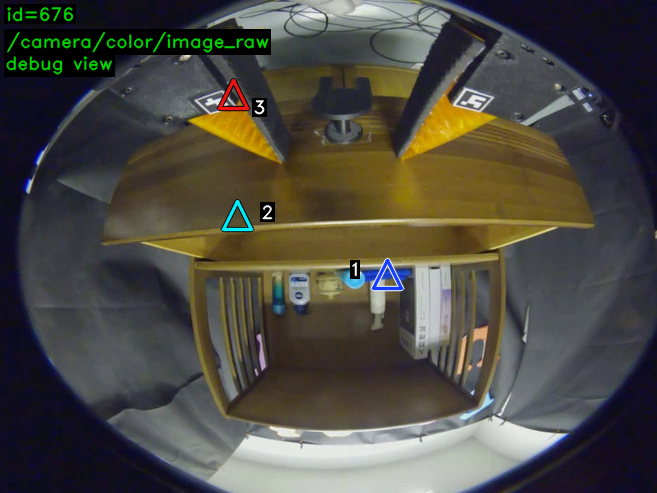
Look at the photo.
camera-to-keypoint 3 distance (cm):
6.2
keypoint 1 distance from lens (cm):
51.8
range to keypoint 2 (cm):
14.0
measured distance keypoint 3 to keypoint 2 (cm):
9.4
